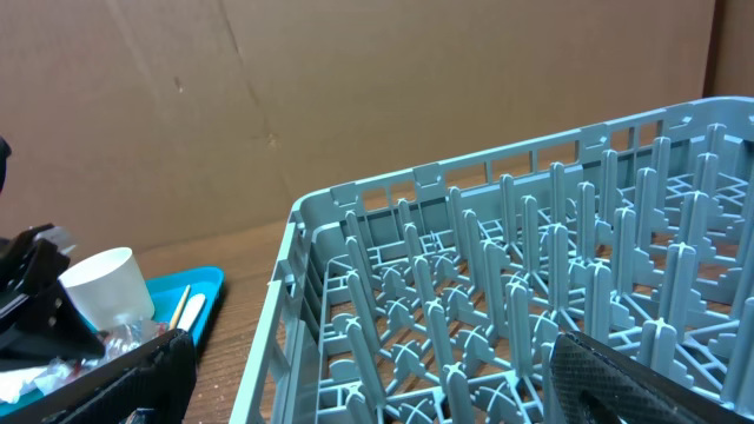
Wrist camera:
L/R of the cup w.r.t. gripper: left
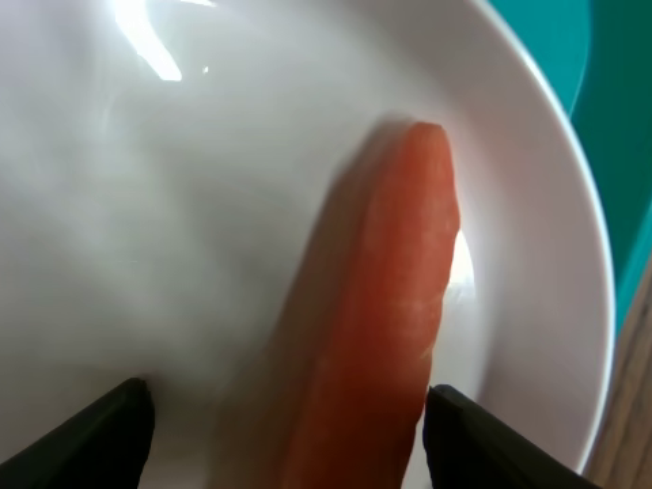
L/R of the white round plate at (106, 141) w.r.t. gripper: left
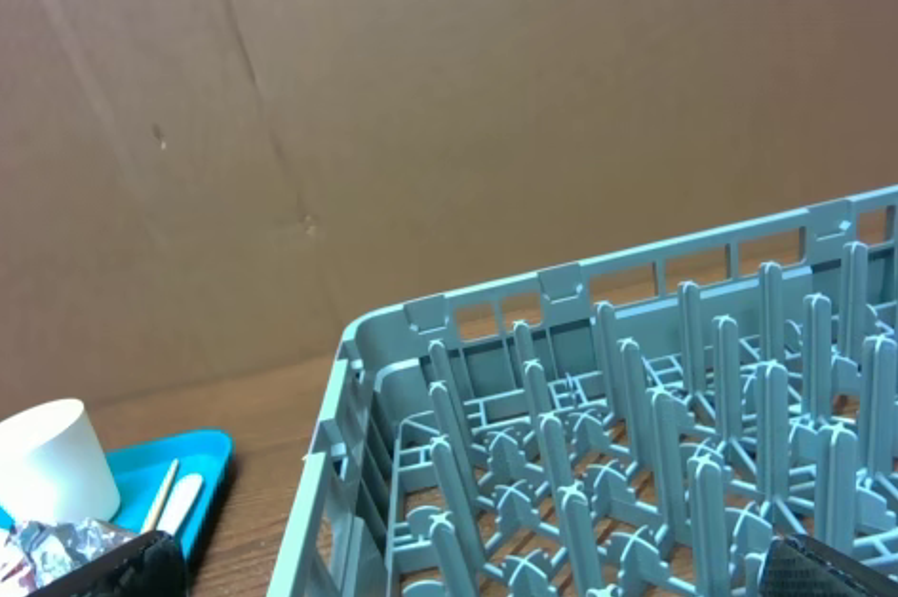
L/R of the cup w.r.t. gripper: left
